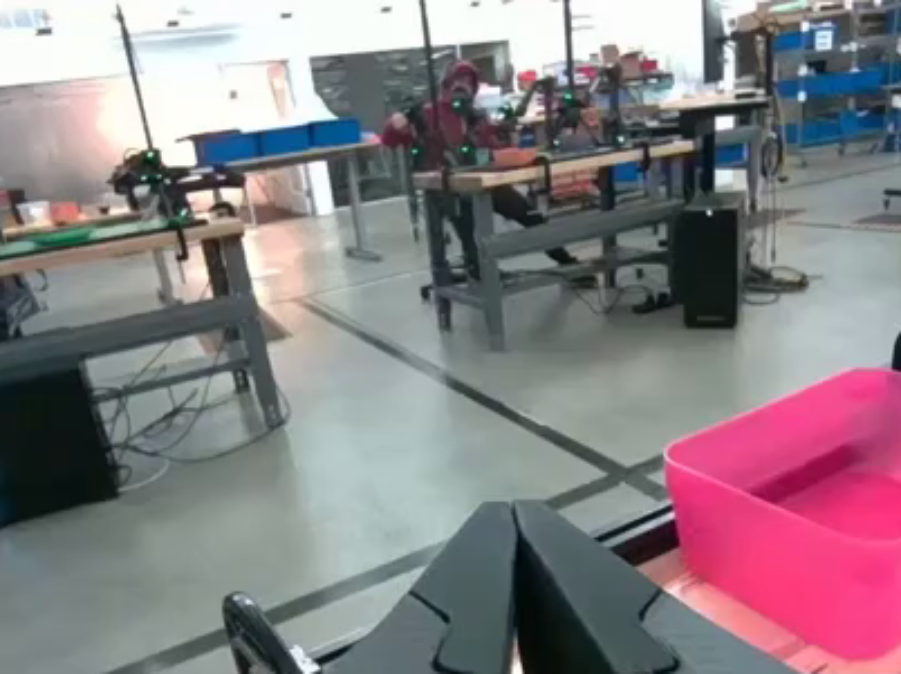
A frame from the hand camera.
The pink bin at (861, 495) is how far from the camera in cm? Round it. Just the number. 44
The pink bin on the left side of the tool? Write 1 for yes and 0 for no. 0
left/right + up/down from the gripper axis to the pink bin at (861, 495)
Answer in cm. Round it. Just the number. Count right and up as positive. [24, -14]
